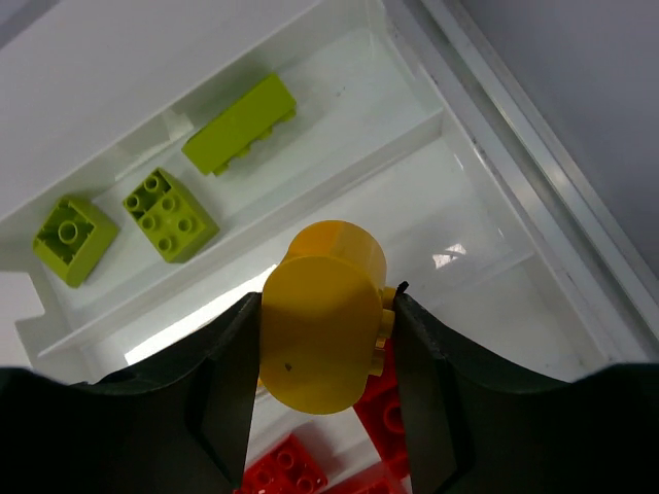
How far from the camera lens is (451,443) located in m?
0.07

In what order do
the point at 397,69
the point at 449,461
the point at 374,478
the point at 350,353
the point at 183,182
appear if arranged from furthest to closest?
the point at 183,182
the point at 397,69
the point at 374,478
the point at 350,353
the point at 449,461

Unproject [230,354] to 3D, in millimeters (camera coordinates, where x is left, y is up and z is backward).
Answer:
(23, -26, -97)

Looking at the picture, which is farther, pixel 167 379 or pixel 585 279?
pixel 585 279

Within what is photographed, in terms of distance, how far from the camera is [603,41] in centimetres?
16.5

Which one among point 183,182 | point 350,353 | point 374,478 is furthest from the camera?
point 183,182

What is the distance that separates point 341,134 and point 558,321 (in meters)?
0.15

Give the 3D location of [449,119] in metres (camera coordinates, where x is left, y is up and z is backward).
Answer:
(-0.059, 0.060, -0.192)

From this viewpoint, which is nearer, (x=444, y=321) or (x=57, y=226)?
(x=444, y=321)

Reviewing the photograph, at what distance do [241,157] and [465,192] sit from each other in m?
0.13

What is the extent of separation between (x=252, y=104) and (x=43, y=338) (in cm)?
18.4

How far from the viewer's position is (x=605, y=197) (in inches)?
8.49

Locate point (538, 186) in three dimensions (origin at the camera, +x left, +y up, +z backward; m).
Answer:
(-0.118, 0.033, -0.225)

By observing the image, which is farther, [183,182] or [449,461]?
[183,182]

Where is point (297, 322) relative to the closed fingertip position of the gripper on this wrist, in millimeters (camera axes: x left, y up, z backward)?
(9, -4, 20)

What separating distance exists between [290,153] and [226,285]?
86 mm

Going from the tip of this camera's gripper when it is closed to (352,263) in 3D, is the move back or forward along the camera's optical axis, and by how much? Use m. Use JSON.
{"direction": "back", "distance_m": 0.027}

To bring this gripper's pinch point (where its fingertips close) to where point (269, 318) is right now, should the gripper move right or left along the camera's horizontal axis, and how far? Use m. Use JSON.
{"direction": "left", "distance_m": 0.018}

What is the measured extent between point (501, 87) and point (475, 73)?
0.057 feet

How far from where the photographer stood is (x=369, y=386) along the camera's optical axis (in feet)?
0.60

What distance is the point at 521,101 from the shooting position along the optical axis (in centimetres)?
22.9

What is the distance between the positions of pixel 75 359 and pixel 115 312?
0.05 meters

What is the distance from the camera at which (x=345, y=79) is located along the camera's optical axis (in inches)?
9.15

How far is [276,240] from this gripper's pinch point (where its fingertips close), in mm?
95

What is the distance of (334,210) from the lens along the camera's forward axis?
229 mm

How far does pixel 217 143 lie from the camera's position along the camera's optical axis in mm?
213

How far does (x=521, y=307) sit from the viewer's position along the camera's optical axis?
0.21 metres
